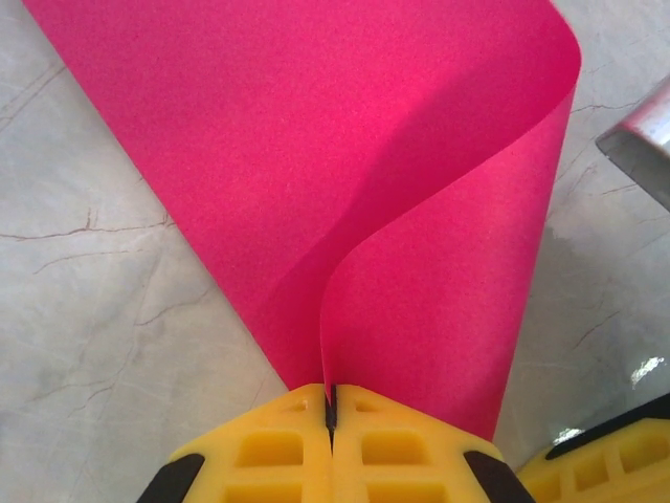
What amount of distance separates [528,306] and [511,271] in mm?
13

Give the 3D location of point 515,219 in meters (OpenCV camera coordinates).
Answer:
(0.047, -0.008, 0.103)

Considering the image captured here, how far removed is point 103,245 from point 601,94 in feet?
0.432

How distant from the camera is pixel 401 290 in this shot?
0.316 ft

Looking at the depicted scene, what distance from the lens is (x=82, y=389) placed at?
0.270ft

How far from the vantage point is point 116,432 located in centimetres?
8.4

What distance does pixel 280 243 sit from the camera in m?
0.089

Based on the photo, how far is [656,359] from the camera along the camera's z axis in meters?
0.121

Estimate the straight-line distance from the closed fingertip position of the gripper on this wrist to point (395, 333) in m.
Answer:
0.022

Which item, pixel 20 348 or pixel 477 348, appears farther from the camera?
pixel 477 348

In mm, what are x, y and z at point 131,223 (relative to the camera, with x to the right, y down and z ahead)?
(-40, -6, 84)

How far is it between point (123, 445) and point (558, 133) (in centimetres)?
12.8

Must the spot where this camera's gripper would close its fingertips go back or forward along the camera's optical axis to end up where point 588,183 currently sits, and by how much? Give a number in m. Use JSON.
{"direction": "forward", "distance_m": 0.020}

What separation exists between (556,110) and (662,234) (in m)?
0.051

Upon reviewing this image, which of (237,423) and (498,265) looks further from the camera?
(498,265)

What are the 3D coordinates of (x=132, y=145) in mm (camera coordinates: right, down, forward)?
(-39, -22, 82)

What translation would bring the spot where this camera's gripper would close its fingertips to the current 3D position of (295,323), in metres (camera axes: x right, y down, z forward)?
(-0.008, -0.020, -0.002)

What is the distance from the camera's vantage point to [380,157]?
94 mm

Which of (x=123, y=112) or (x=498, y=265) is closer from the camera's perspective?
(x=123, y=112)

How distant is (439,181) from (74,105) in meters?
0.080

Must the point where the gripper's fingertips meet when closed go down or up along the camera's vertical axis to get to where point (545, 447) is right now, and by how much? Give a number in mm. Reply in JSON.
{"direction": "down", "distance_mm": 18}

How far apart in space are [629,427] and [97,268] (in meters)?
0.122

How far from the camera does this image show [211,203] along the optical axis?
0.281ft

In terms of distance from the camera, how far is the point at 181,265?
3.40 inches

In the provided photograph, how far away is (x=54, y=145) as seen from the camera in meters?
0.080
